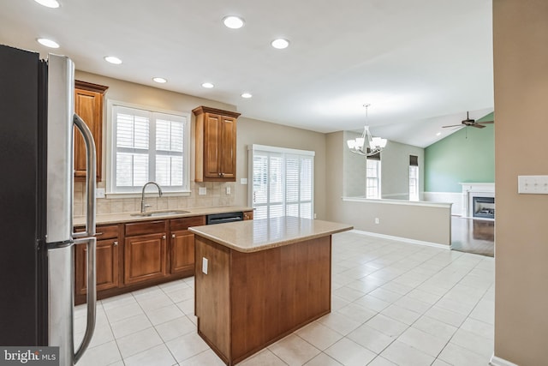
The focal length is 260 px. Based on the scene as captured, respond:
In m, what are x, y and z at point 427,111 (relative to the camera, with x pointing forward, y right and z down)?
(5.04, 3.00, -1.39)

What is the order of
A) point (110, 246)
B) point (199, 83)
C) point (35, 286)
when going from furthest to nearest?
point (199, 83) > point (110, 246) > point (35, 286)

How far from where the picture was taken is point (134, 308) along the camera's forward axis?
2.73 m

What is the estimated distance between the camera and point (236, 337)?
1.90 metres

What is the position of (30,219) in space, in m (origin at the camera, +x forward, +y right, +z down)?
(0.81, -0.77, 0.11)

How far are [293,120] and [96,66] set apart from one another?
370 cm

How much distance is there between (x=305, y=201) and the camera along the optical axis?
635cm

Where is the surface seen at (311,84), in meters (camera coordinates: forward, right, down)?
(3.63, 0.52, -1.38)

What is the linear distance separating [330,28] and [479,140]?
10.0 meters

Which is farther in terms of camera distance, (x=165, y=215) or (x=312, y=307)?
(x=165, y=215)

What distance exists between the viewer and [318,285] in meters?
2.50

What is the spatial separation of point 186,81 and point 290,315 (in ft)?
10.2

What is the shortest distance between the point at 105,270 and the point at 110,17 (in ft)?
8.23

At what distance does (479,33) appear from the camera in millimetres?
2328

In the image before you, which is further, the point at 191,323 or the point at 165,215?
the point at 165,215

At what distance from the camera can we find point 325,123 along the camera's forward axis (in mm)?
6039

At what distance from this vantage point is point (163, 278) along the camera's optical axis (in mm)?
3301

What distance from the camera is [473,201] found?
9422 mm

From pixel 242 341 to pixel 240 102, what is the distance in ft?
11.9

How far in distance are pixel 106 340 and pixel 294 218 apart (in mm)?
2056

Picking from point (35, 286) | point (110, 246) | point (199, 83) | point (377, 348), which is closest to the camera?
point (35, 286)

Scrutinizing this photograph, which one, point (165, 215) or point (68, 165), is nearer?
point (68, 165)

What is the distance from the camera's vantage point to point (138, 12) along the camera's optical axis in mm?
2041
